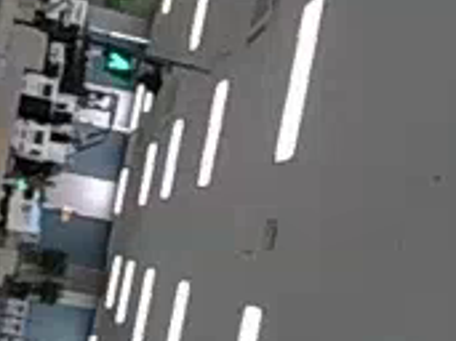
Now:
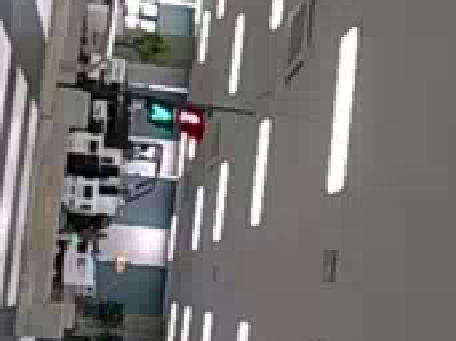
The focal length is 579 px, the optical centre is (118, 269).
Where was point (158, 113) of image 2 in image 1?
[116, 62]
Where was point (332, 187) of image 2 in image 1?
[280, 155]
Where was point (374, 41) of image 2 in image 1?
[337, 13]
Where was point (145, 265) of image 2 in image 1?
[91, 216]
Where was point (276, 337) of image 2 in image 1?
[212, 298]
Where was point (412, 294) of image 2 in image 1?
[345, 267]
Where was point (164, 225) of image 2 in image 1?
[113, 177]
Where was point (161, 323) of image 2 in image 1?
[103, 275]
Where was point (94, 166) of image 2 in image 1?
[47, 111]
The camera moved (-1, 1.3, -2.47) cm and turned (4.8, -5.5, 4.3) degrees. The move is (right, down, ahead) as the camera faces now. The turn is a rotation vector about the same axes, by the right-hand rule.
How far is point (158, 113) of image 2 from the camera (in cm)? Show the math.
In image 1: (116, 62)
Lens distortion: small
Without the rotation = (116, 62) rotated by (-4.8, 5.5, -4.3) degrees = (158, 113)
Parallax in x = 158 - 158 = 0 px, too small to triangulate
Depth by eye ≈ 682.7 cm
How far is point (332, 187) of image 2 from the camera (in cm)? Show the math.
In image 1: (280, 155)
Lens distortion: small
Without the rotation = (280, 155) rotated by (-4.8, 5.5, -4.3) degrees = (332, 188)
Parallax in y = 188 - 187 = 1 px, too small to triangulate
Depth by eye ≈ 441.3 cm
